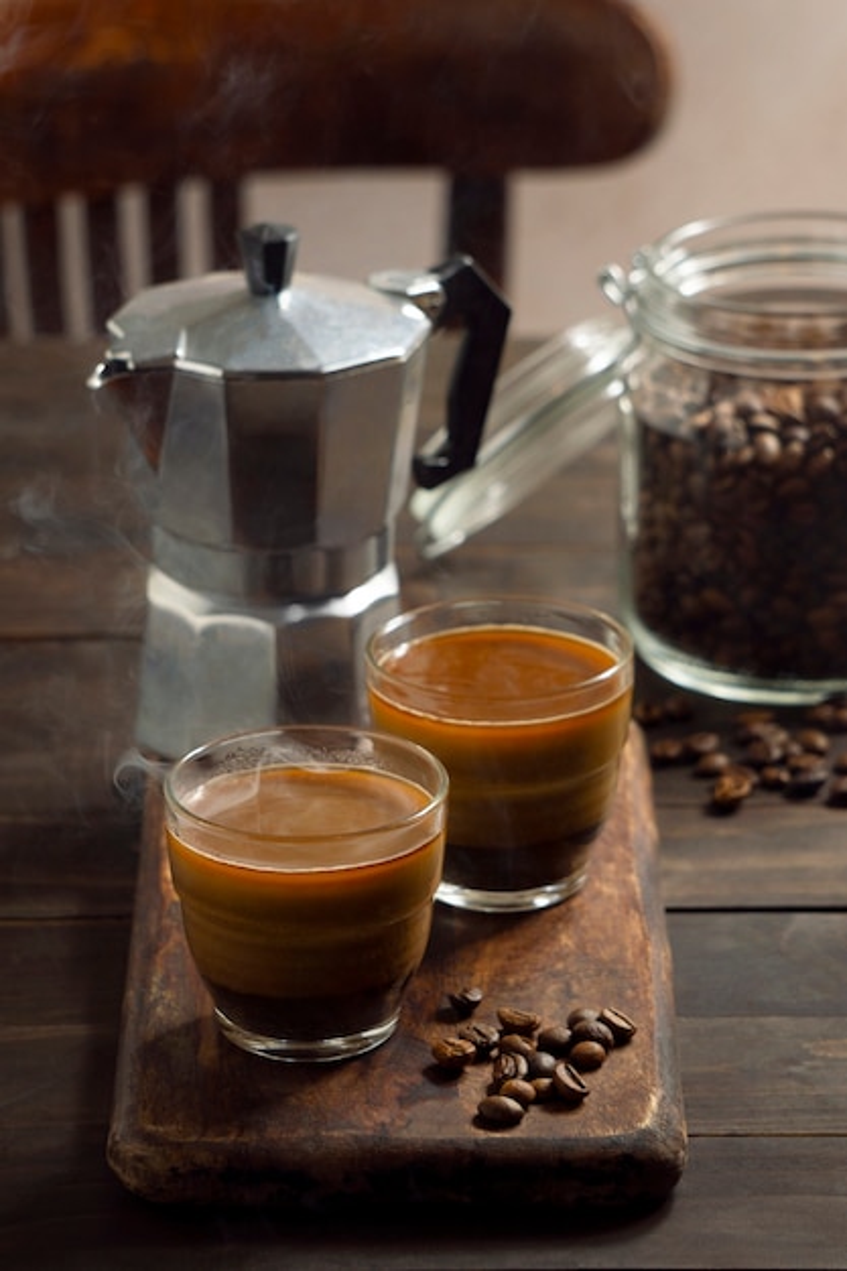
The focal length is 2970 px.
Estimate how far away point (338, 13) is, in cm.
129.7
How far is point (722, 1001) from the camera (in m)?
0.792
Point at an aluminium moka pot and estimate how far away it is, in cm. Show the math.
Position in the image: (283, 474)
Edges: (202, 742), (336, 283)
Span in the image = √((336 - 202)² + (742 - 283)²) = 478 px
Real span ≈ 14.2 cm
Depth = focal length · real span / span in the image = 2970 · 14.2 / 478 = 88.2 cm
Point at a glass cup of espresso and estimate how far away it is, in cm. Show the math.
Position in the image: (307, 880)
Edges: (307, 725), (307, 1058)
Span in the image = 1058 - 725 = 333 px
Real span ≈ 8.4 cm
Depth = focal length · real span / span in the image = 2970 · 8.4 / 333 = 74.9 cm
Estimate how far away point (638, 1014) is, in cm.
77.4
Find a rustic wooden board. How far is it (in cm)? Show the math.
Position in the image: (397, 1089)
Edges: (112, 1117), (673, 1012)
Span in the image = √((673 - 112)² + (1117 - 1012)²) = 571 px
Real span ≈ 14.2 cm
Depth = focal length · real span / span in the image = 2970 · 14.2 / 571 = 73.9 cm
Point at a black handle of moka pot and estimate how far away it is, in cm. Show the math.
Position in the image: (468, 366)
Edges: (447, 480), (478, 266)
Span in the image = √((478 - 447)² + (480 - 266)²) = 216 px
Real span ≈ 6.9 cm
Depth = focal length · real span / span in the image = 2970 · 6.9 / 216 = 94.9 cm
